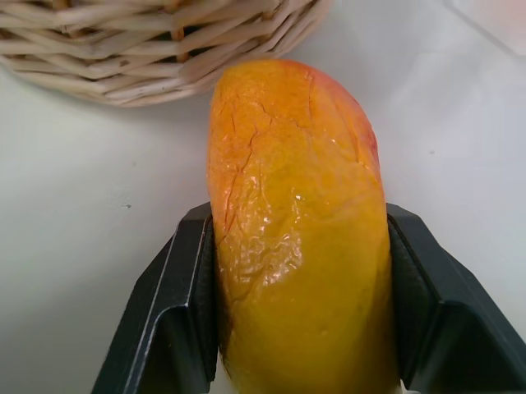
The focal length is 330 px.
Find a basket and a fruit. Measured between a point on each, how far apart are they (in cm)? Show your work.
Basket: pixel (116, 52), depth ≈ 9.8 cm
Fruit: pixel (294, 182), depth ≈ 6.3 cm
Offset in the image plane ≈ 6.5 cm
Depth offset = 9.8 - 6.3 = 3.5 cm
Distance = sqrt(offset in the image plane^2 + depth offset^2) = sqrt(6.5^2 + 3.5^2) = 7.4 cm
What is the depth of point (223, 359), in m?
0.070
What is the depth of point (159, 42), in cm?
9.7
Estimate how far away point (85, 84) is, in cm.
11.1
